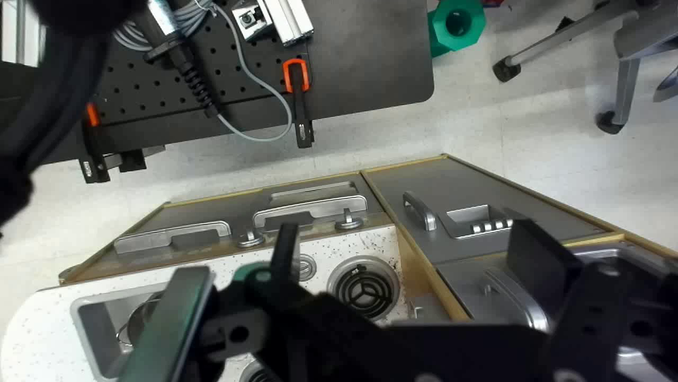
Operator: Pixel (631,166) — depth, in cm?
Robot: 129.2 cm from the camera.
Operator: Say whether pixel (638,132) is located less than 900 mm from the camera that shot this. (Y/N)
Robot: N.
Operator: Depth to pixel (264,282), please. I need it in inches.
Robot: The depth is 4.4 in.
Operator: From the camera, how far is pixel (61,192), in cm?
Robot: The depth is 120.5 cm.
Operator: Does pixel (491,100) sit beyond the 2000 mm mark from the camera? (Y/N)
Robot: N.
